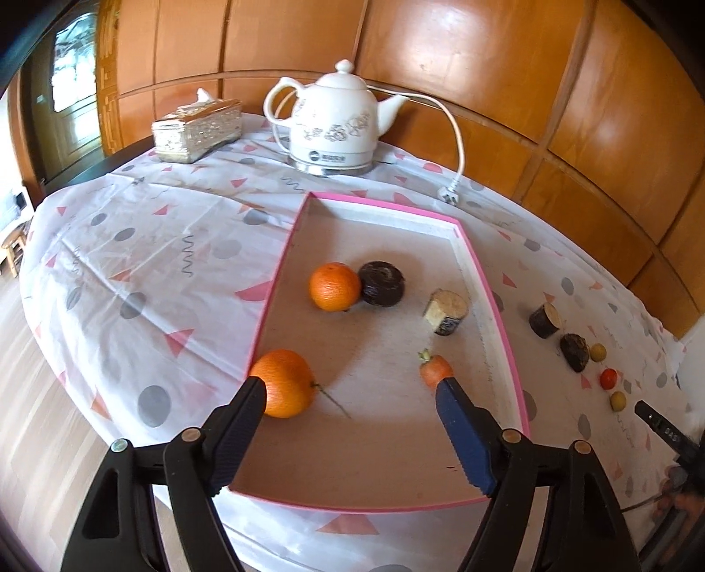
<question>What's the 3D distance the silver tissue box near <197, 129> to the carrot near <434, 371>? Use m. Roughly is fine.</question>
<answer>The distance separating the silver tissue box near <197, 129> and the carrot near <434, 371> is roughly 0.53 metres.</answer>
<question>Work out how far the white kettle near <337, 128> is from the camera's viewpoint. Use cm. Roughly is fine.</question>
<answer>From the lens, the white kettle near <337, 128> is about 33 centimetres away.</answer>
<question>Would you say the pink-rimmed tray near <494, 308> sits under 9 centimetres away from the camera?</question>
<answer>Nope</answer>
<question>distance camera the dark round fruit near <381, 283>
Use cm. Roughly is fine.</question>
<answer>The distance from the camera to the dark round fruit near <381, 283> is 22 centimetres.</answer>
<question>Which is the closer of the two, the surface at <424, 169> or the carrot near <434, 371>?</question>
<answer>Of the carrot near <434, 371> and the surface at <424, 169>, the one nearer the lens is the carrot near <434, 371>.</answer>
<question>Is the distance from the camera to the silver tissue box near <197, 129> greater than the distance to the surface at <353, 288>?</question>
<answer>Yep</answer>
